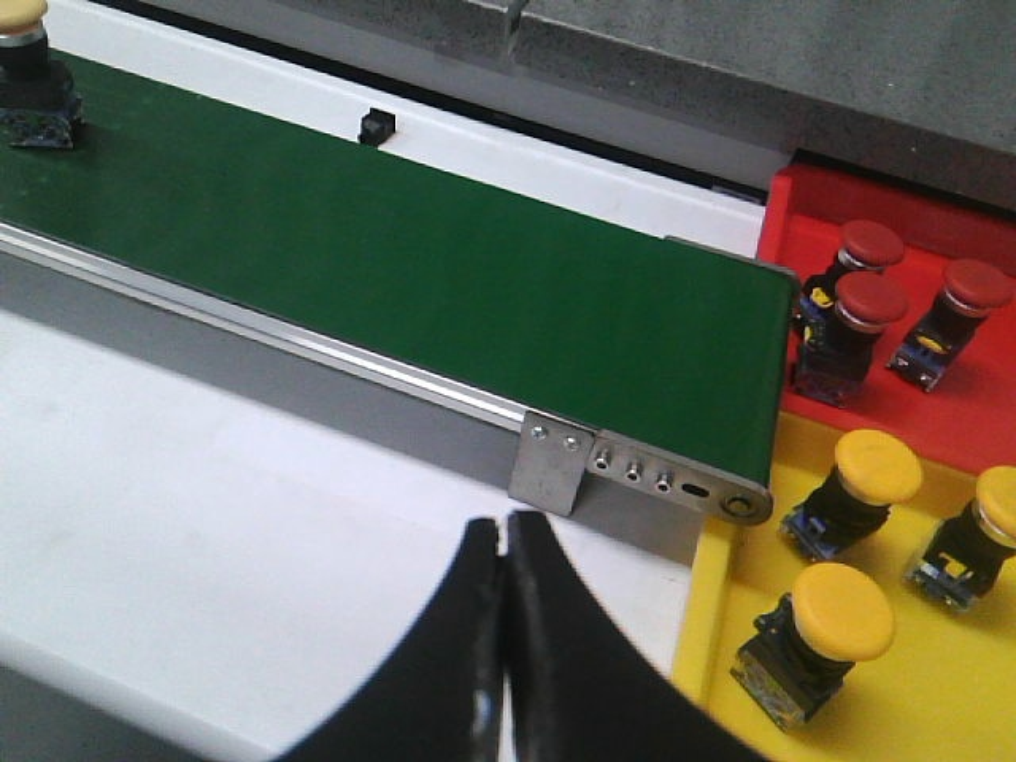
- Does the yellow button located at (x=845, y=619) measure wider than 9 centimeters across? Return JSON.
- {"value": false}
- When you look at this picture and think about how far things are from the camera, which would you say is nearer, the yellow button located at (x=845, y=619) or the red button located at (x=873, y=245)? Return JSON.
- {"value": "yellow button"}
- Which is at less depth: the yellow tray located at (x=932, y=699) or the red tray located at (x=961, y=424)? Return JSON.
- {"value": "yellow tray"}
